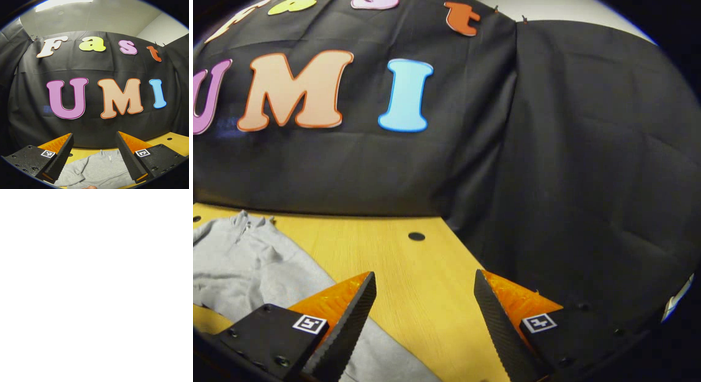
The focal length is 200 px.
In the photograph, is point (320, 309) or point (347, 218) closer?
point (320, 309)

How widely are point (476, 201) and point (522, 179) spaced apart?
21.6 centimetres

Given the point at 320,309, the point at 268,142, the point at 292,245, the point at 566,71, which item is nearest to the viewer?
the point at 320,309

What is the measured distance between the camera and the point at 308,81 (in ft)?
1.351

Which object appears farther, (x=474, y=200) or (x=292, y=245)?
(x=474, y=200)

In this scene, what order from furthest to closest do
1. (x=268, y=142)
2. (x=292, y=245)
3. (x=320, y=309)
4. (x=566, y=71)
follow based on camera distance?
(x=566, y=71) → (x=268, y=142) → (x=292, y=245) → (x=320, y=309)

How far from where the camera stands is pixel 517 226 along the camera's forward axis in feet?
2.432

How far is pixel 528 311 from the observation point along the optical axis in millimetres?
82

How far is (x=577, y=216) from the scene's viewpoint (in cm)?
55.9

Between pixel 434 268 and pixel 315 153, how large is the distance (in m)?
0.532

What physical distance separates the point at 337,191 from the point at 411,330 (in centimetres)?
52.9

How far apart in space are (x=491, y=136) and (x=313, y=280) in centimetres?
78.9

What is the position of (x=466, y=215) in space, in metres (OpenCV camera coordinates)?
(0.083, 0.117, 0.807)

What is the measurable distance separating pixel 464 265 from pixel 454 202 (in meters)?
0.345

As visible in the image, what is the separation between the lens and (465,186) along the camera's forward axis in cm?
77.8

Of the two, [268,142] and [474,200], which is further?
[474,200]

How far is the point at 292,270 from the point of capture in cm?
29.4

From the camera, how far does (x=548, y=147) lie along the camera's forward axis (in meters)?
0.638

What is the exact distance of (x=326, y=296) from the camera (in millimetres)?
87

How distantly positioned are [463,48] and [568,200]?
0.771 m

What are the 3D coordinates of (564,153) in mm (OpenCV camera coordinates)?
(415, -146, 594)

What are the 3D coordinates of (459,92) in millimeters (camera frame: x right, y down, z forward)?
(52, -415, 654)

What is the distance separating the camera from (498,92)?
72.4 cm
